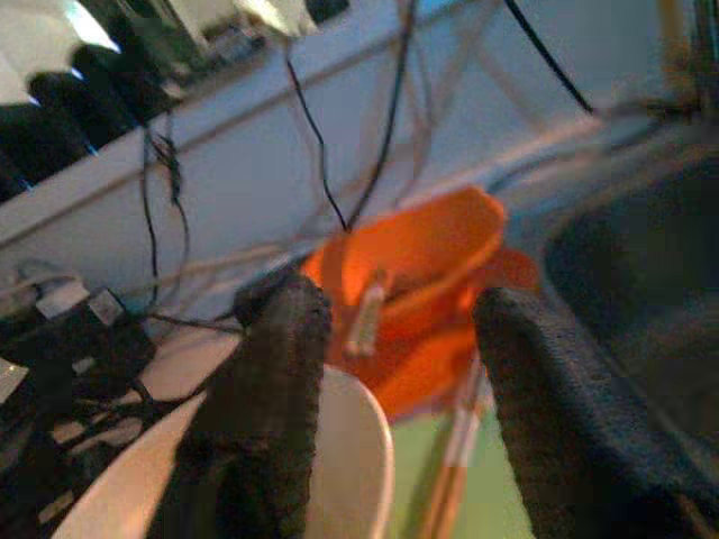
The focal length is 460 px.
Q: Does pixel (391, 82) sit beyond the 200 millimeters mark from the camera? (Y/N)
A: Y
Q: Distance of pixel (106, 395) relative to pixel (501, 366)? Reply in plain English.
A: Estimated: 482 millimeters.
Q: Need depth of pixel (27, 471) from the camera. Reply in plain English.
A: I'd estimate 320 millimeters.
